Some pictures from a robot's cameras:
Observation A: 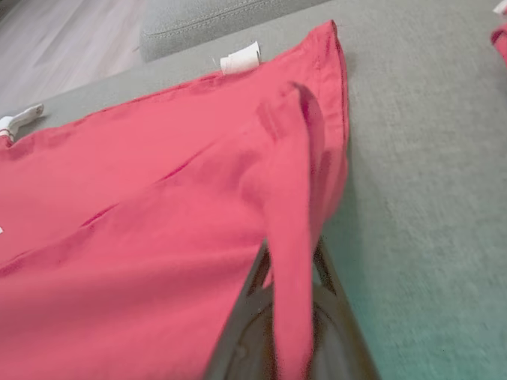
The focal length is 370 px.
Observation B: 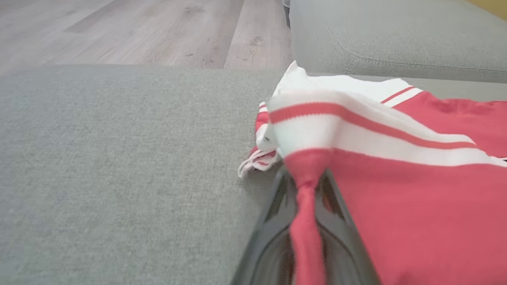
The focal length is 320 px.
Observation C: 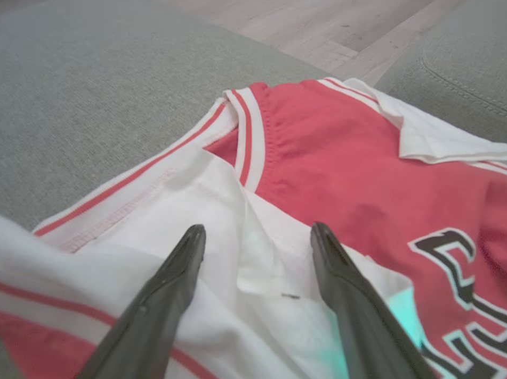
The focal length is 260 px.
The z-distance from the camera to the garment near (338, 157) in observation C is 6 in.
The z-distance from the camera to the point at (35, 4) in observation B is 70 in.
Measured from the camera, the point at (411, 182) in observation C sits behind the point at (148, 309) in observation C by 3 in.
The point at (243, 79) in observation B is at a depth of 14 in.
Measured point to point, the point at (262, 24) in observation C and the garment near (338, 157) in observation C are 45 in apart.
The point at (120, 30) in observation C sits 11 in from the camera.
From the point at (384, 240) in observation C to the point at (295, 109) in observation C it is 4 in.
